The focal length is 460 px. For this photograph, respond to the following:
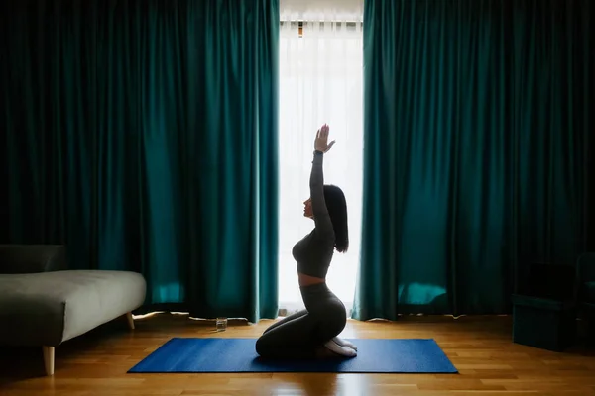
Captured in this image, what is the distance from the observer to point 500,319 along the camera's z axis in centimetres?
376

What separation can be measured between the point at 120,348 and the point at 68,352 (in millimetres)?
309

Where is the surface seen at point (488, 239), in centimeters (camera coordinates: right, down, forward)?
(161, 35, 383)

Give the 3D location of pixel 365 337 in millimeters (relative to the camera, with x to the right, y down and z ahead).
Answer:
(479, 983, 3211)

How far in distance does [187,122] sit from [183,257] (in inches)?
45.2

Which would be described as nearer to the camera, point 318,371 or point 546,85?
point 318,371

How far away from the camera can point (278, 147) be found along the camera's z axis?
3.80m

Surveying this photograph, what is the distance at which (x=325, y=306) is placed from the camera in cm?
261

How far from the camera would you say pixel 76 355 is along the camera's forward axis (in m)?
2.83

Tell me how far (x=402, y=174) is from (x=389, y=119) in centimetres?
48

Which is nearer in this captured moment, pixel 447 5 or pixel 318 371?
pixel 318 371

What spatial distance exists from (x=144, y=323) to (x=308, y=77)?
2456 mm

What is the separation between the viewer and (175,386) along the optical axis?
230 cm

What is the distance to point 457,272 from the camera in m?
3.79

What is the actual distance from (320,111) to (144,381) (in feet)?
8.26

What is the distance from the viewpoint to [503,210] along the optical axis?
12.6ft

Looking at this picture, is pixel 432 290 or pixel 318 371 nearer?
pixel 318 371

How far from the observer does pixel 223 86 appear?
382 centimetres

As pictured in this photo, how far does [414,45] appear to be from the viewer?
384 cm

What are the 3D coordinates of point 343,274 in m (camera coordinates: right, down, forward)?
(0.40, 0.67, 3.96)

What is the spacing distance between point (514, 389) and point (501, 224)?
1833 mm
